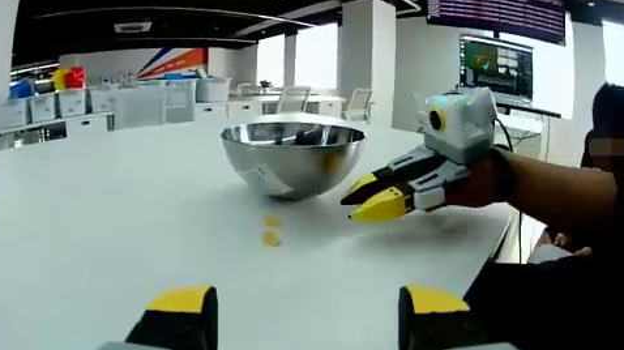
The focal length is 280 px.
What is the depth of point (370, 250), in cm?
26.4
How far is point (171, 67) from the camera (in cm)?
635.1
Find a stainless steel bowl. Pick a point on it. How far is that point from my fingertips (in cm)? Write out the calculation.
Where the fingertips would meet: pixel (305, 264), depth ≈ 12.4 cm
Stainless steel bowl: pixel (291, 156), depth ≈ 30.1 cm
Ahead = object depth - fingertip depth = 30.1 - 12.4 = 17.7 cm
Right of the fingertips ≈ -1.8 cm
Down from the fingertips ≈ -5.3 cm
Total distance = sqrt(ahead^2 + right^2 + down^2) = sqrt(17.7^2 + (-1.8)^2 + (-5.3)^2) = 18.6 cm
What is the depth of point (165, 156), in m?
0.58
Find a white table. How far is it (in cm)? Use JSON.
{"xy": [78, 231], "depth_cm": 23.6}
